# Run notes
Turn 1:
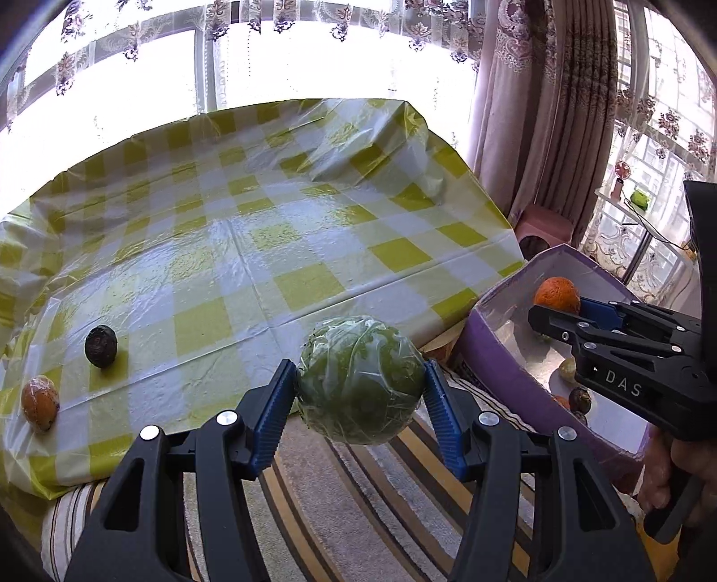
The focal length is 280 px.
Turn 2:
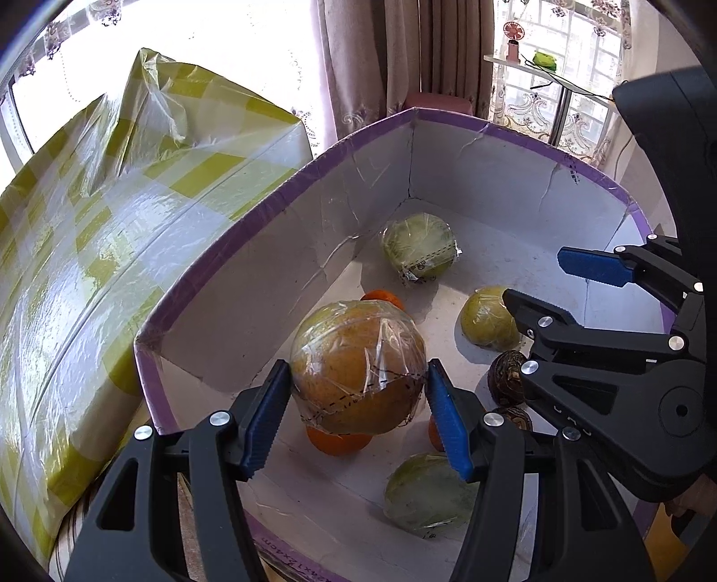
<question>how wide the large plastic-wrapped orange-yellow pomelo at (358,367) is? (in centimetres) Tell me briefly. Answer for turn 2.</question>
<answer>Looks like 5.8 cm.</answer>
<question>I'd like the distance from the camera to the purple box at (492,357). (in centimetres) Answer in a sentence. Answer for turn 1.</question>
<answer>It's roughly 22.2 cm from the lens.</answer>
